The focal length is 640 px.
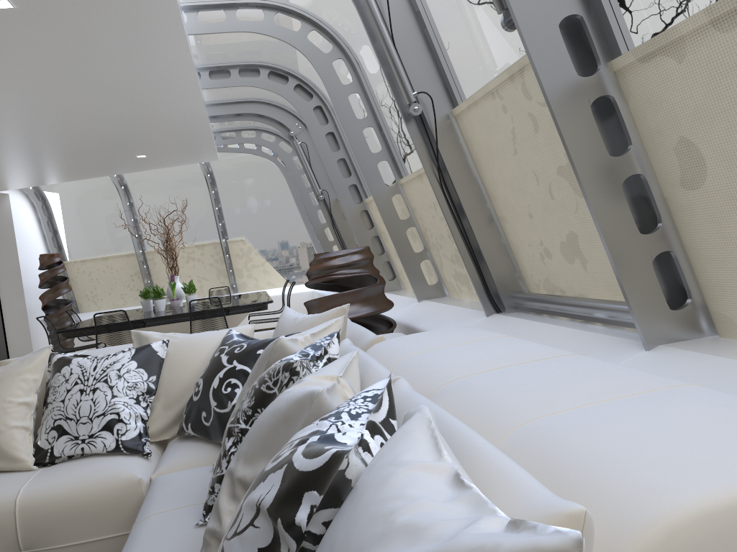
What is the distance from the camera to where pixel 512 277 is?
3.72m

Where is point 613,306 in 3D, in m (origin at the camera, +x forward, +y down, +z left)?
(2.70, 0.13, -1.04)

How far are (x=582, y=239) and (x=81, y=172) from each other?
8.56 m

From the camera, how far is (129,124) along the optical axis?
6.97 m

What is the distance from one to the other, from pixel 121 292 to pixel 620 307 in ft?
35.7

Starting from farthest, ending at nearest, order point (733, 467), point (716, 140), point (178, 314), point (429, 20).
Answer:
point (178, 314), point (429, 20), point (716, 140), point (733, 467)

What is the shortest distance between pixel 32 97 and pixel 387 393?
542cm

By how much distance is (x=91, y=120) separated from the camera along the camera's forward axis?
6575mm

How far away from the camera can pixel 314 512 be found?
909 millimetres

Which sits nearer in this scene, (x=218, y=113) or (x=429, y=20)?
(x=429, y=20)

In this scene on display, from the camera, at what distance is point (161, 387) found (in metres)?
2.93

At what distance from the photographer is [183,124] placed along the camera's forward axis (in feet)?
23.9

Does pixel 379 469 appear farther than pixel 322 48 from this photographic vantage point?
No

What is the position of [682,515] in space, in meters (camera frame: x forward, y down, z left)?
(0.79, 0.30, -0.39)

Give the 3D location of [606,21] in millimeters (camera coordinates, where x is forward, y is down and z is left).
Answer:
(2171, -865, -809)

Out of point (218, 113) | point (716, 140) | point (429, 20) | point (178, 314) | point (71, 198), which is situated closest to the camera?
point (716, 140)

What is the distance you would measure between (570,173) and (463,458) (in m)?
1.96

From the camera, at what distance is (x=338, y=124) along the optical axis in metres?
6.63

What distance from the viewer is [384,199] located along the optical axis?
522cm

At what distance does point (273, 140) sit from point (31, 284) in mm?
4844

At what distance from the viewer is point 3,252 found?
10598mm

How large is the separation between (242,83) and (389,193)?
2316 mm

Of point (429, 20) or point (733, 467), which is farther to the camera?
point (429, 20)
